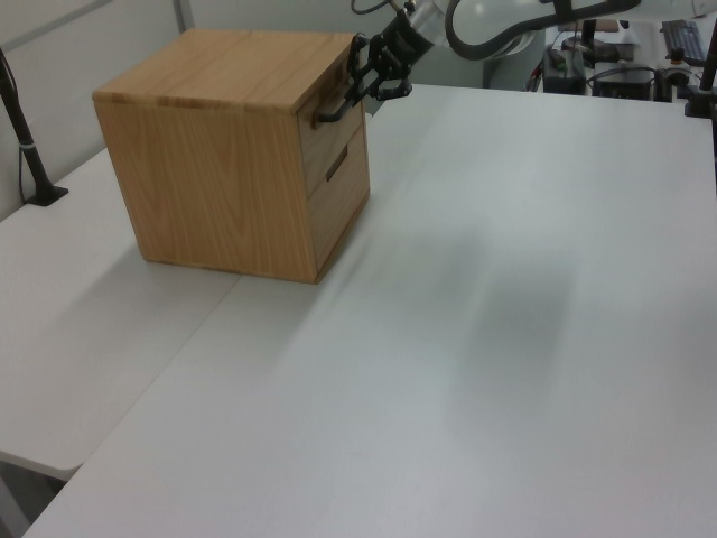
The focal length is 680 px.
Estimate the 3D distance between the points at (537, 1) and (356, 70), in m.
0.35
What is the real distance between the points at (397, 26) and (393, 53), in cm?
4.1
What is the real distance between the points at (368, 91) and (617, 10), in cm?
43.0
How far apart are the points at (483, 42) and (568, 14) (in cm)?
11.3
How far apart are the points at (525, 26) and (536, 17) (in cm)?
1.6
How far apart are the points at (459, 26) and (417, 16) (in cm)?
13.6
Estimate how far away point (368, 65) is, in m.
1.13
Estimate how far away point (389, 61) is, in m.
1.12
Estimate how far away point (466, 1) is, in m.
0.92
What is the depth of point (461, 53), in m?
0.96
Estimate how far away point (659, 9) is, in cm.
87.6
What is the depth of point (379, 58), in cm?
111.9
